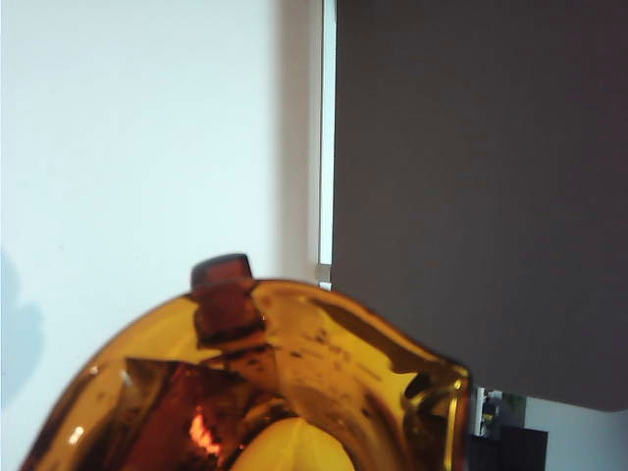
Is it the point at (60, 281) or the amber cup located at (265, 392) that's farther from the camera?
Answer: The point at (60, 281).
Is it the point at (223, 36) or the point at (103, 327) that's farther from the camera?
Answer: The point at (223, 36).
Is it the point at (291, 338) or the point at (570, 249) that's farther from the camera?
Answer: The point at (570, 249).
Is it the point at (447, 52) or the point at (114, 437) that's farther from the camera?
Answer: The point at (447, 52).
